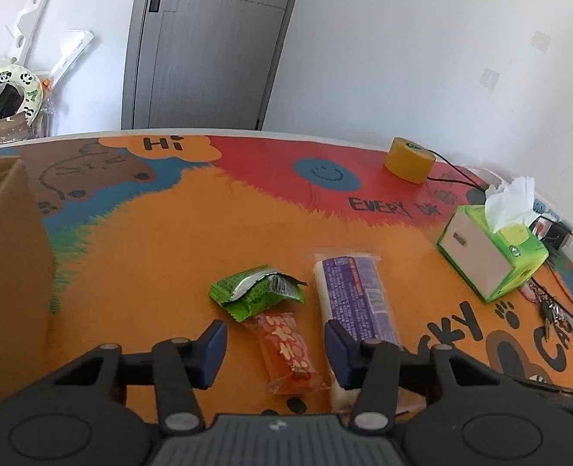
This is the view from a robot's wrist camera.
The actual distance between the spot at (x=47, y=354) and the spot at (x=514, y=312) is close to 43.1 centimetres.
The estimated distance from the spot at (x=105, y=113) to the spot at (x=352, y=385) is 187.0 centimetres.
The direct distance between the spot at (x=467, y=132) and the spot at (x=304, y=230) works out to 73.6 centimetres.
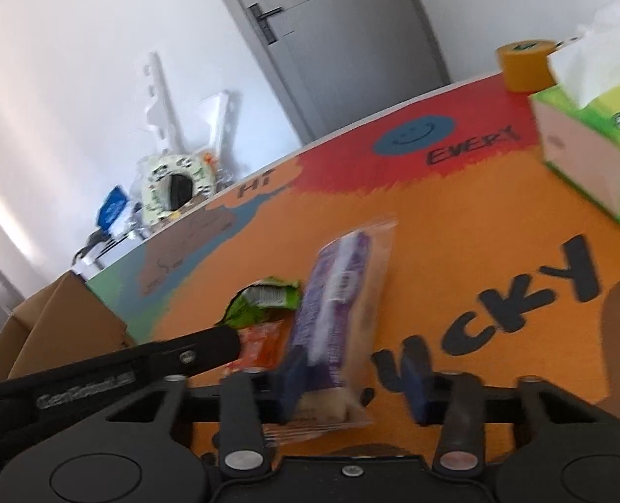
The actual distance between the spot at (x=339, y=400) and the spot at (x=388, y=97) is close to 190.3 centimetres.
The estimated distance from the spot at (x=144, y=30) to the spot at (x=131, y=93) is 35.2 centimetres.
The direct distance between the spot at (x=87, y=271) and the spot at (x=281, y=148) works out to 145.4 centimetres.
